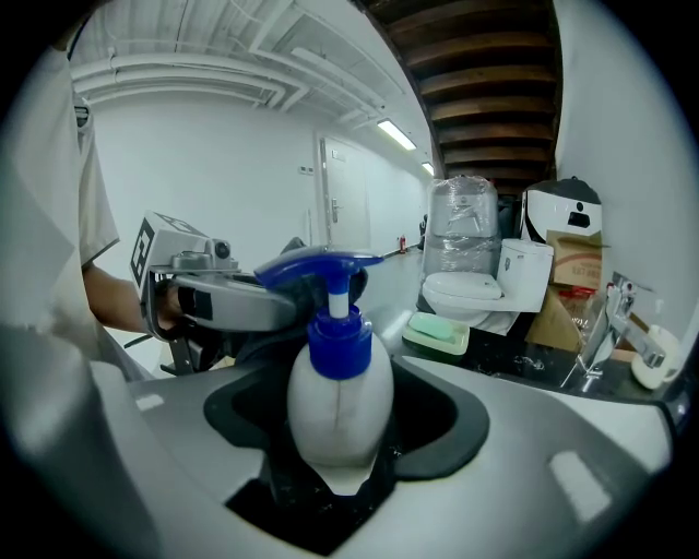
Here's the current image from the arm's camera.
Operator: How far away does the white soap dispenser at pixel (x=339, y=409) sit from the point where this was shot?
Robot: 6.2 centimeters
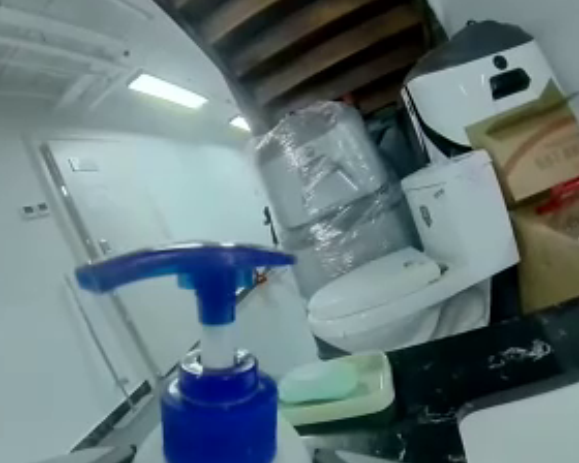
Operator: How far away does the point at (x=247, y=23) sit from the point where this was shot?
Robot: 162.6 centimeters
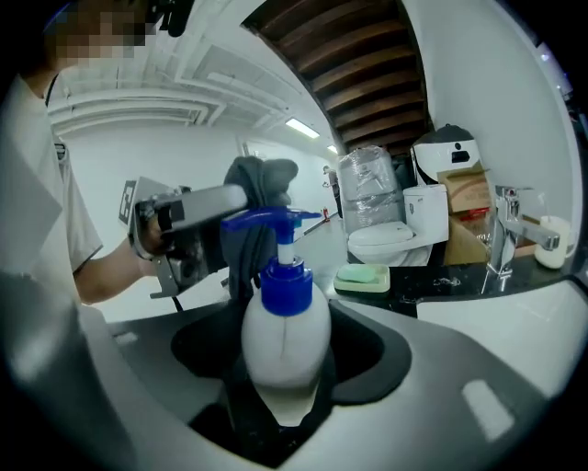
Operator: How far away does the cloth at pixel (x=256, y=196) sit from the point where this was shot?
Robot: 10.5 centimeters
